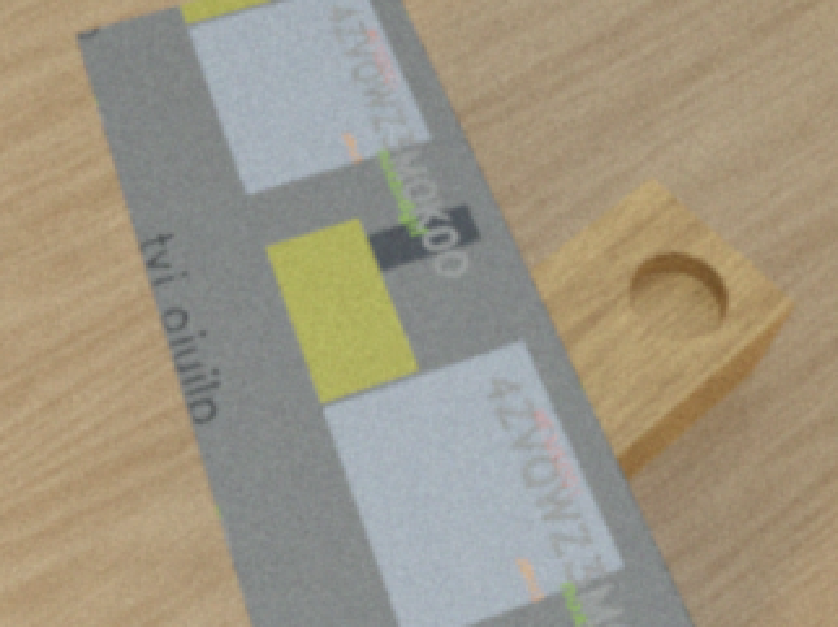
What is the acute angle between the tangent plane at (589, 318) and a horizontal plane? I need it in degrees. 0
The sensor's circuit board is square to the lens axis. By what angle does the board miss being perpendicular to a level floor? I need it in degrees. 62
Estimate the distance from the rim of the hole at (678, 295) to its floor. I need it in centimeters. 1.4
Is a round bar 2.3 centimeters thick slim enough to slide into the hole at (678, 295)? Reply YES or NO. YES
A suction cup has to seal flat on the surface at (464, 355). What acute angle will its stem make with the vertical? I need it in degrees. 0
